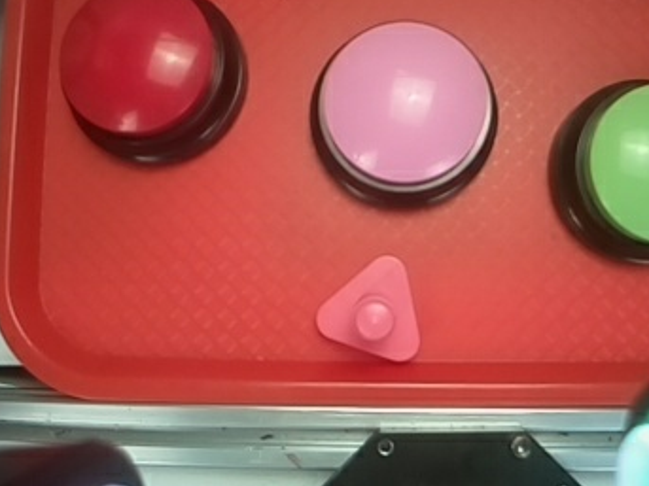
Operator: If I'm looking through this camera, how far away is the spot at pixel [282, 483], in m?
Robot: 0.295 meters.
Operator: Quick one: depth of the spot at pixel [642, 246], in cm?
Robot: 25.8 centimeters.
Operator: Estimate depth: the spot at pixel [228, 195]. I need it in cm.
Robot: 30.5 centimeters.
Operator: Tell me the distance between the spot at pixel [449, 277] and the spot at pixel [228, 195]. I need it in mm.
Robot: 112 millimeters.
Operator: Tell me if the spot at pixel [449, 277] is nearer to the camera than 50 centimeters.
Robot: Yes.
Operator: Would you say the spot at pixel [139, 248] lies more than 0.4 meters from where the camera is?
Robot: No.
